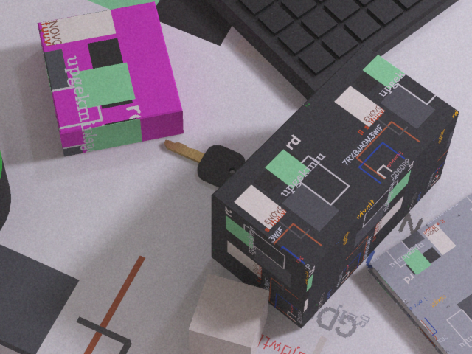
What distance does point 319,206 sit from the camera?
28.88 inches

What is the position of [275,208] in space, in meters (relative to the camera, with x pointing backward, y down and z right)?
(-0.733, 0.016, 0.021)

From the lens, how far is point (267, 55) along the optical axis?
33.94 inches

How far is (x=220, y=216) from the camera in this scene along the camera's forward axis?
748 mm

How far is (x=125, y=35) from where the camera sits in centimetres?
84.4

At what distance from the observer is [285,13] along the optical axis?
0.87 meters

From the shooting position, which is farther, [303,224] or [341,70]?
[341,70]

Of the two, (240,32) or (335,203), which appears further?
(240,32)

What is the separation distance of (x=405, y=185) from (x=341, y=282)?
0.222 feet

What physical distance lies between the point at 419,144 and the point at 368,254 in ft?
0.26

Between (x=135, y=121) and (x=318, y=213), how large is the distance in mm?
142

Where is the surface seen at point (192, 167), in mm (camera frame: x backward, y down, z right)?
(-831, -6, -26)

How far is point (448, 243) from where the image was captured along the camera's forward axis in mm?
797

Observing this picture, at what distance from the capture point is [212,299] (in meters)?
0.75

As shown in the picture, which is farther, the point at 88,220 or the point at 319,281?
the point at 88,220

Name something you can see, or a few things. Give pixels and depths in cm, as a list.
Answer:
- block (228,318): 74.6 cm
- key (210,161): 82.9 cm

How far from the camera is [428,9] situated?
873mm
